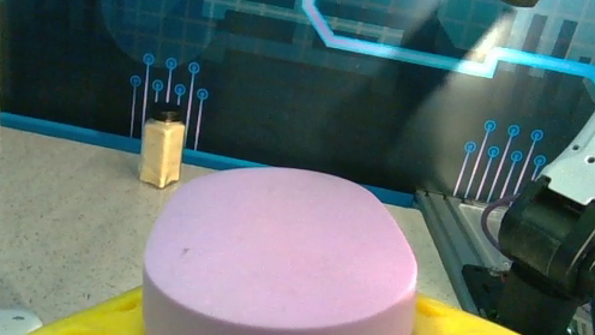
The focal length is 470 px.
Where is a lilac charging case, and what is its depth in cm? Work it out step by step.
Pixel: (280, 271)
Edges: (144, 300), (413, 300)
Size in the image = 413 - 144 = 269 px
True size ≈ 3.4 cm
Distance from the camera = focal length · true size / size in the image = 470 · 3.4 / 269 = 5.9 cm
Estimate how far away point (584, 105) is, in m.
0.68
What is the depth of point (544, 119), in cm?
69.5
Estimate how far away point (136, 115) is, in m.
0.76
